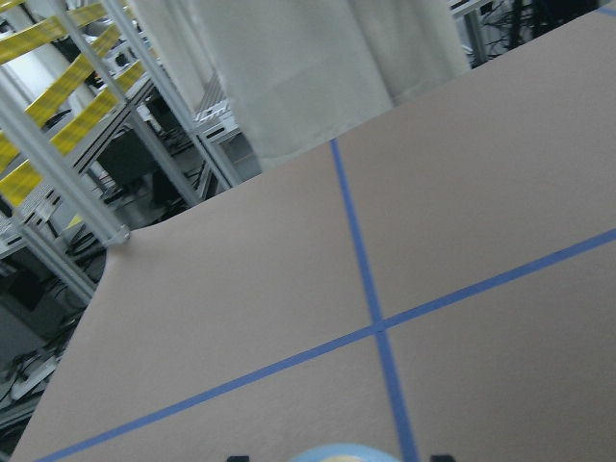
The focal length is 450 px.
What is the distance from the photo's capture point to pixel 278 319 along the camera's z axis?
0.44 m

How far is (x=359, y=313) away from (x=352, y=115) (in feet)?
2.38

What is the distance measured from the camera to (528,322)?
30.6 centimetres

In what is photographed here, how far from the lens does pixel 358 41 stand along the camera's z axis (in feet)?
3.10

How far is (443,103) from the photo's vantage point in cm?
61.2

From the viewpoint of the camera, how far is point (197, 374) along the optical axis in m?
0.43

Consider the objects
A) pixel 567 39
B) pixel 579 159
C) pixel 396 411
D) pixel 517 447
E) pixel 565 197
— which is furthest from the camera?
pixel 567 39

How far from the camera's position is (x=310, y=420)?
1.089 ft

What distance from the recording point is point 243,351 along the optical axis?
1.401ft

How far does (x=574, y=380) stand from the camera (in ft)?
0.86

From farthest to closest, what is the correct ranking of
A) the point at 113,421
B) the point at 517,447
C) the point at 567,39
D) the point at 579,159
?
the point at 567,39, the point at 113,421, the point at 579,159, the point at 517,447

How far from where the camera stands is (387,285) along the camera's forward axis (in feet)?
1.31

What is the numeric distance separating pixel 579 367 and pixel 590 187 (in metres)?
0.17

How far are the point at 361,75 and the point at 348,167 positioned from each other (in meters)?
0.46

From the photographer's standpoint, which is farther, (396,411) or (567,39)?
(567,39)

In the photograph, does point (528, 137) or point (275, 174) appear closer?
point (528, 137)

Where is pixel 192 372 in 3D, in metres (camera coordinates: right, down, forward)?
(-0.114, 0.137, 0.441)

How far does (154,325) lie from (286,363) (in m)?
0.23

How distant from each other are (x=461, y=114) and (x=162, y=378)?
468 millimetres

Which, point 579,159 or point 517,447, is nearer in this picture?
point 517,447

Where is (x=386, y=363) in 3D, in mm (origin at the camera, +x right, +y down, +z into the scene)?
(59, 99, 338)

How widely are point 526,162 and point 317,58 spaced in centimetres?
63.2

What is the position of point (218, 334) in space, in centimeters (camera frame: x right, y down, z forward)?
(-9.4, 10.6, 46.6)
